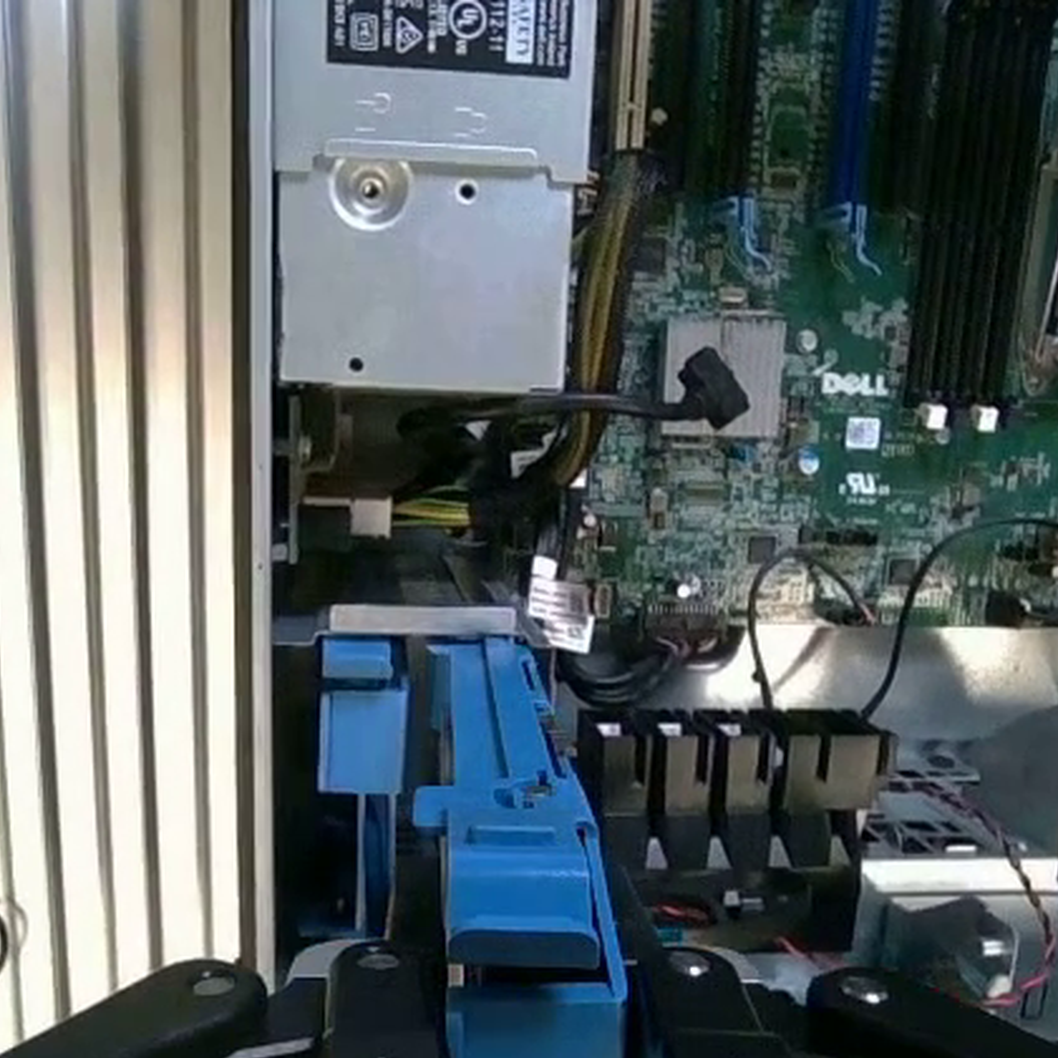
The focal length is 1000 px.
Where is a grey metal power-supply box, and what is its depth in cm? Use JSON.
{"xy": [432, 119], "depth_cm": 20.4}
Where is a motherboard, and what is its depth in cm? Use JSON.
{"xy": [943, 227], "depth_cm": 36.3}
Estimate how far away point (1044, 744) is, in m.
0.341
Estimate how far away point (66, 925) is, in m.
0.418
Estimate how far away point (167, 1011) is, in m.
0.097
